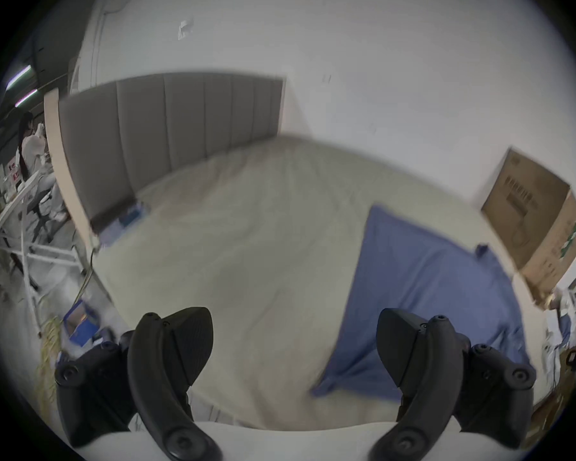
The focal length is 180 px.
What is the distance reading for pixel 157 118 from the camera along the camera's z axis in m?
0.384

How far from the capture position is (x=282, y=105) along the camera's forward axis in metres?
0.977

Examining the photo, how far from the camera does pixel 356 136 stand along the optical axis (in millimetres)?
965

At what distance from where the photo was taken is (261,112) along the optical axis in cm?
82.9

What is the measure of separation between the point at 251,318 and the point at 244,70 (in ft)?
4.941

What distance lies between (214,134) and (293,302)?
0.678 meters

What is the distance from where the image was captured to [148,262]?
284 mm

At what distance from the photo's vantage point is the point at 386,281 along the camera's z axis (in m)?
0.322

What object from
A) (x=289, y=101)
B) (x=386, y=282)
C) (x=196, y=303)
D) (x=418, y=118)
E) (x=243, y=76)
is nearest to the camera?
(x=196, y=303)

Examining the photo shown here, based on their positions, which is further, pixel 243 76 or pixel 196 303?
pixel 243 76

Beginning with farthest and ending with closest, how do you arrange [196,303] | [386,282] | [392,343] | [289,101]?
[289,101] > [386,282] > [196,303] > [392,343]

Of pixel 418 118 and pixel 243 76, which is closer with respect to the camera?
pixel 243 76

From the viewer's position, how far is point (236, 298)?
27.0 cm

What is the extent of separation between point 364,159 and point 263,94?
685mm

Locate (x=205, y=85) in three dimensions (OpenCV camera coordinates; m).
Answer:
(-0.300, -0.508, 0.467)

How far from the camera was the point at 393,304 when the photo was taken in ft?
0.928

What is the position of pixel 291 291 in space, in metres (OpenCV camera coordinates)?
(0.006, 0.102, 0.293)

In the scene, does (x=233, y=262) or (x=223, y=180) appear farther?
(x=223, y=180)

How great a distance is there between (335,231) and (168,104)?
2.034 feet

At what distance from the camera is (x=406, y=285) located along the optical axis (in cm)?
31.7

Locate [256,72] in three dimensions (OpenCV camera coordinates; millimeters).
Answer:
(-238, -1105, 951)

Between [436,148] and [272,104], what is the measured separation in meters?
1.000

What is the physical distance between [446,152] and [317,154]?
31.35 inches
